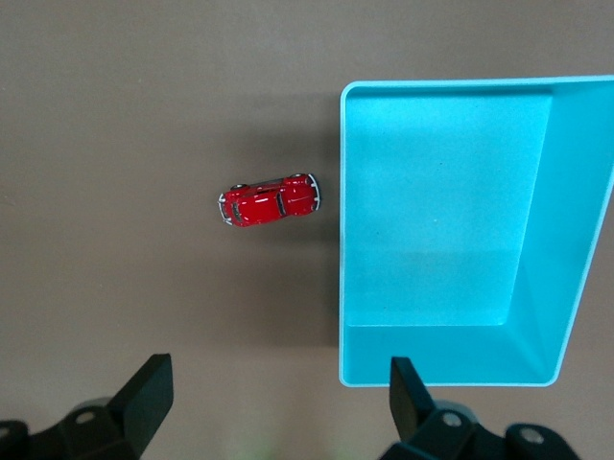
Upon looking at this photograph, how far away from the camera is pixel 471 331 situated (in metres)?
0.484

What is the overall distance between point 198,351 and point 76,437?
0.452m

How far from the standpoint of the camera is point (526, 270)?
0.436 m

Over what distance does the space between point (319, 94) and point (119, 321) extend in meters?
0.402

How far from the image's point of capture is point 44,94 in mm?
403

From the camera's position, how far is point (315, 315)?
49.8 centimetres

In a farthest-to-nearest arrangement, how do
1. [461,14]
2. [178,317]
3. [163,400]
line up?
[178,317] → [461,14] → [163,400]

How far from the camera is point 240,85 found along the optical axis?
39.6 centimetres

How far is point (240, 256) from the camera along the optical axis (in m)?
0.470

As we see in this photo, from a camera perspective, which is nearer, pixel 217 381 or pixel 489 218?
pixel 489 218

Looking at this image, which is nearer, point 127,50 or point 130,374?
point 127,50

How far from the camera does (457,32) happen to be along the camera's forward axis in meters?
0.372

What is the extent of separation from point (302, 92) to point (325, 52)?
0.046 meters

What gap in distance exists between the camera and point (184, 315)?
1.651 feet

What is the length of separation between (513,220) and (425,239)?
0.105 meters

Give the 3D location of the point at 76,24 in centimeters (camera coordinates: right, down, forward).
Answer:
(-23.9, -21.3, 37.8)

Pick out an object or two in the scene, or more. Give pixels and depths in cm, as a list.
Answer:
- toy [271, 200]: 40.4 cm
- box [432, 219]: 44.4 cm

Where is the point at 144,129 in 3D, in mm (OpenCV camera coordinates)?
(-185, -114, 415)
